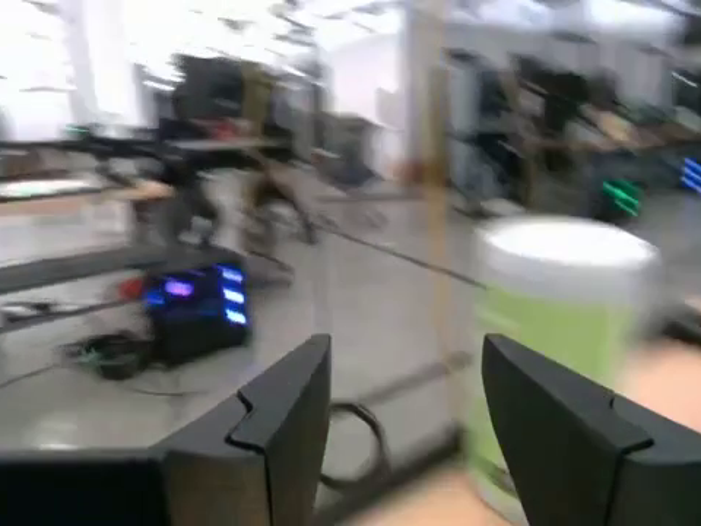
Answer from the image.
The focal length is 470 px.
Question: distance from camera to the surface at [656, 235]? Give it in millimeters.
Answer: about 4030 mm

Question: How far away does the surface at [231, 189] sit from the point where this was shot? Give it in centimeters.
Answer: about 341.1 cm

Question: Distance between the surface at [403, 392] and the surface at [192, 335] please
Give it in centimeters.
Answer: about 105.7 cm

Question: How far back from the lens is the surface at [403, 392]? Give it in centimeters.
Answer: about 200.0 cm

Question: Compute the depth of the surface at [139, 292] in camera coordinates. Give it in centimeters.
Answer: about 240.8 cm

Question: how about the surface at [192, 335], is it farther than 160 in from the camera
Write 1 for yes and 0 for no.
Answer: 0

